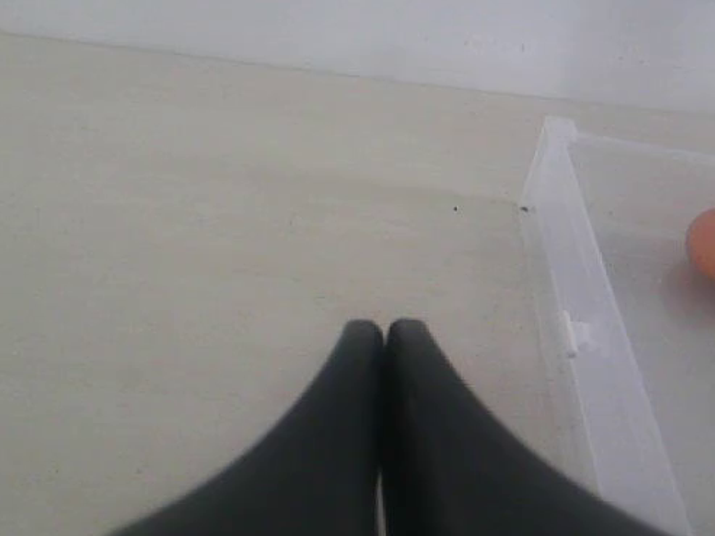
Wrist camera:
How far is pixel column 543, row 428 from me, looking through this camera? A rough figure will do.
Answer:
0.33 meters
Could you tell me how far apart pixel column 664, row 45 and pixel column 503, row 157 really are? A rough figure will do.
Answer:
0.22 meters
what is distance of pixel column 664, row 45 to the camera
A rough figure will do.
Answer:
0.63 meters
Identify whichever of pixel column 686, row 352 and pixel column 54, row 120 lies farther from the camera.
Answer:
pixel column 54, row 120
What's the distance to pixel column 503, row 157 from the camera position? A rough figure will do.
Answer:
0.56 meters
Tell me the distance from the viewpoint to pixel column 157, row 200. A rough figure will do.
Answer:
0.46 meters
Measure pixel column 157, row 200 to pixel column 543, row 428, straight line. A rough figure will do.
Answer:
0.28 meters
How far from the camera would you say pixel column 622, row 215 is? A rough figure will do.
Answer:
0.49 meters
